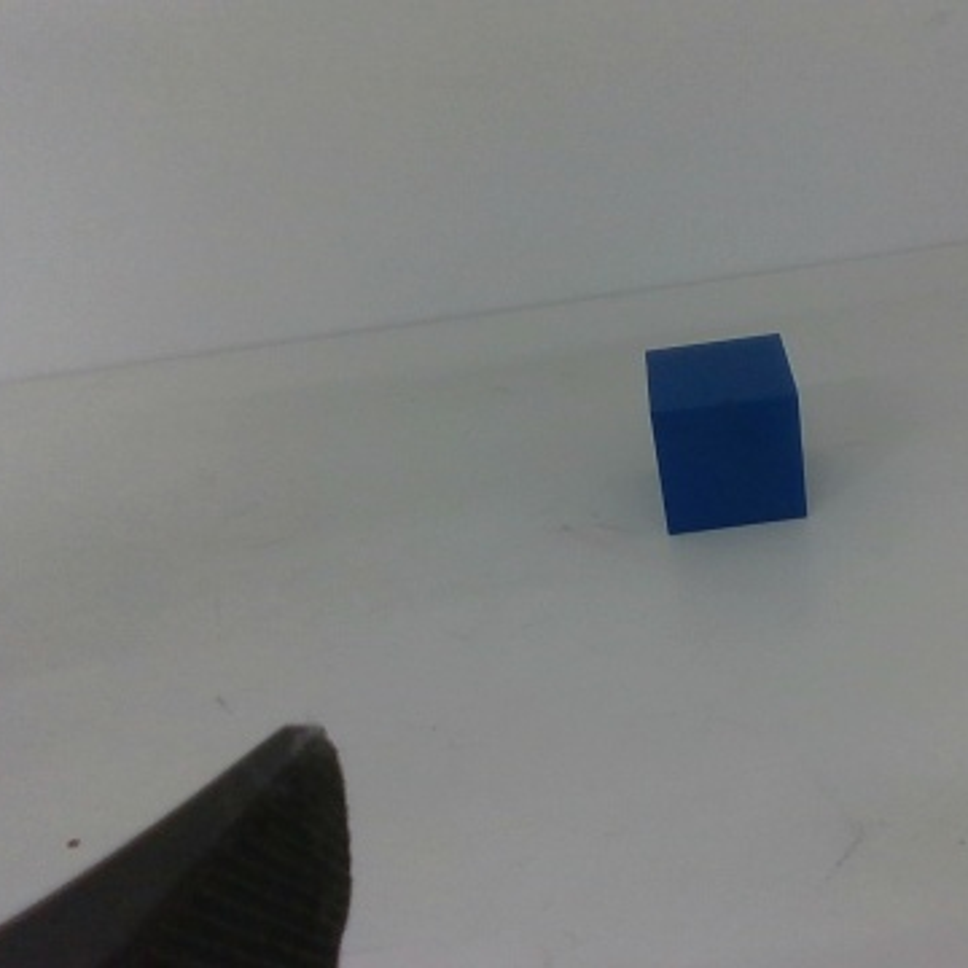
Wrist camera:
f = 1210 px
<question>Measure the width of the blue cube from the image. Measure in cm. Round it. Reply in plain English.</question>
<answer>About 5 centimetres across.</answer>
